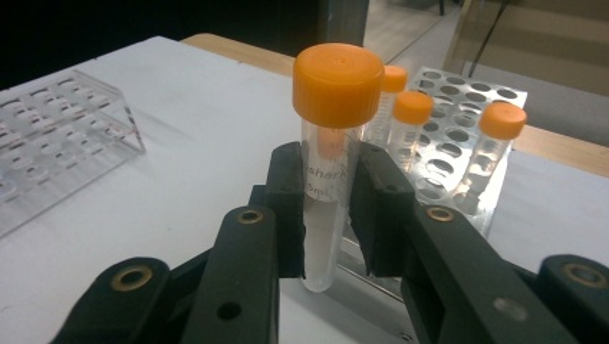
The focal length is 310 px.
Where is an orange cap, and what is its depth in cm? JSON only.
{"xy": [336, 68], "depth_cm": 5.9}
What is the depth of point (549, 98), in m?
1.85
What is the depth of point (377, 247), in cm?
8.0
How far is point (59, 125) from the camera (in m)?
0.25
